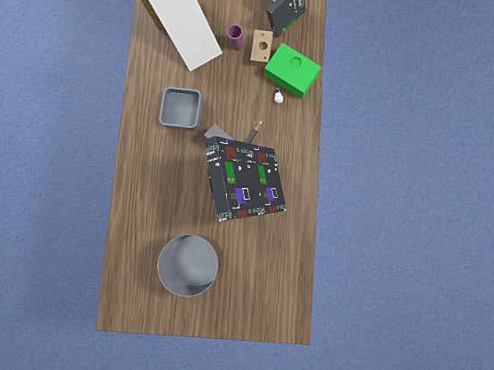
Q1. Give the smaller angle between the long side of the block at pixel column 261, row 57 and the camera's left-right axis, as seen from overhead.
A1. 82°.

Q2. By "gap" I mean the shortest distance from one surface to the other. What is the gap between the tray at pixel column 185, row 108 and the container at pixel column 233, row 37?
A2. 6.0 inches.

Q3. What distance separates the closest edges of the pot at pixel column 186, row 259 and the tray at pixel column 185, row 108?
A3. 10.6 inches.

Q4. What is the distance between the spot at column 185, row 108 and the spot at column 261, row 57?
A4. 9.5 inches.

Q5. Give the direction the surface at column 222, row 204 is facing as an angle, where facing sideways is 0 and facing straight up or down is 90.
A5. 63°.

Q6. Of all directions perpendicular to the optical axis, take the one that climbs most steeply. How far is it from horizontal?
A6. 8°.

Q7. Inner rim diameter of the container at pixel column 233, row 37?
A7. 1.3 inches.

